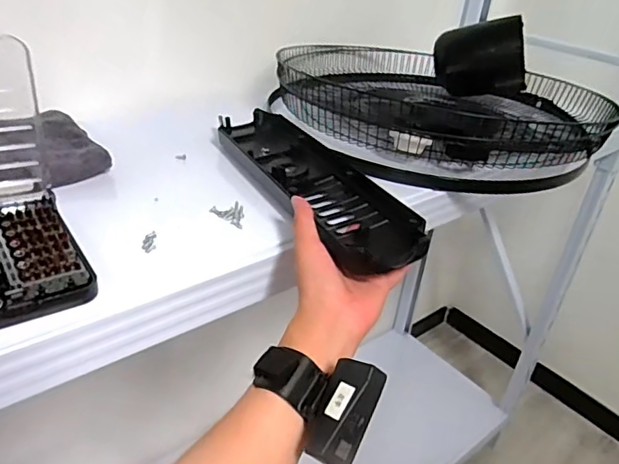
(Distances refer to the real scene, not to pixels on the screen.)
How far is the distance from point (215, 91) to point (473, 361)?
1191mm

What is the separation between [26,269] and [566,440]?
1458 millimetres

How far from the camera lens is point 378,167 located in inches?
27.22

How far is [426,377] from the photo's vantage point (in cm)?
138.5

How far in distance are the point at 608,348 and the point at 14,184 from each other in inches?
63.88

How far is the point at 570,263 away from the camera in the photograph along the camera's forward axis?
108.2 centimetres

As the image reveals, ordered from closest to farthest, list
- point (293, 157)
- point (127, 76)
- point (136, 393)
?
1. point (293, 157)
2. point (127, 76)
3. point (136, 393)

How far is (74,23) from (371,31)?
573 mm

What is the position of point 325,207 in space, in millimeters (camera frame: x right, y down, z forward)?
(16, -26, 543)

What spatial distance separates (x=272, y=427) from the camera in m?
0.353

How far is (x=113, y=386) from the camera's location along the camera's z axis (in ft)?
3.357

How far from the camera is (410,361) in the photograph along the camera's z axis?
1.428 metres

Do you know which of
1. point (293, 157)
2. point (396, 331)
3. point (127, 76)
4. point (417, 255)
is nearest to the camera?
point (417, 255)

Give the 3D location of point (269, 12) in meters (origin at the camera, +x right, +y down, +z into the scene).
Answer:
(-0.069, -0.377, 0.892)

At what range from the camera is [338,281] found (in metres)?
0.429

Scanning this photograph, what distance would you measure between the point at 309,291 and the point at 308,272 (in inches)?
0.64

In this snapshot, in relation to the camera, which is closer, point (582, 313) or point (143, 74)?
point (143, 74)

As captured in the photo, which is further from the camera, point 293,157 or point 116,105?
point 116,105

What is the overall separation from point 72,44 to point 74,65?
0.098 ft

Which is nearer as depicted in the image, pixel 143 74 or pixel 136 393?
pixel 143 74

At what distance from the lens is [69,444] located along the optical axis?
100.2 cm

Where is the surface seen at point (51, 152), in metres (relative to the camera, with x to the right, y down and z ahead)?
(-0.281, -0.087, 0.566)

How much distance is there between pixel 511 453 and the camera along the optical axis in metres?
1.322
